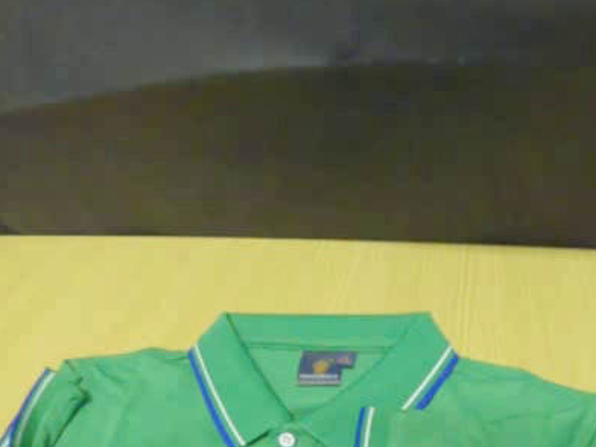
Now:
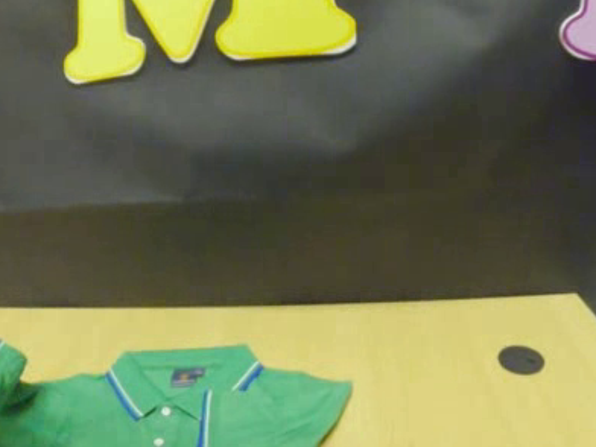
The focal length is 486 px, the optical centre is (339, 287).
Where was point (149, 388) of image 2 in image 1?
[260, 388]
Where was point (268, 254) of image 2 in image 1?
[472, 167]
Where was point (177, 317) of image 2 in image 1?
[314, 258]
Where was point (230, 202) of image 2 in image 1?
[417, 75]
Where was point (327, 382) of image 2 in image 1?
[571, 394]
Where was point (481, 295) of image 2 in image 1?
out of view
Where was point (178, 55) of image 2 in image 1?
out of view
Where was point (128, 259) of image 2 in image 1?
[240, 168]
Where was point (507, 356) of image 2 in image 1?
out of view
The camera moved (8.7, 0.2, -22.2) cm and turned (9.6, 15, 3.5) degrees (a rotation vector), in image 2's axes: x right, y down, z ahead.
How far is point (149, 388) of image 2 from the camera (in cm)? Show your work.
In image 1: (260, 388)
Lens distortion: too large to triangulate
Depth by eye ≈ 47.9 cm
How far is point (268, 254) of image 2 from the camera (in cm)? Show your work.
In image 1: (472, 167)
Lens distortion: too large to triangulate
Depth by eye ≈ 58.6 cm
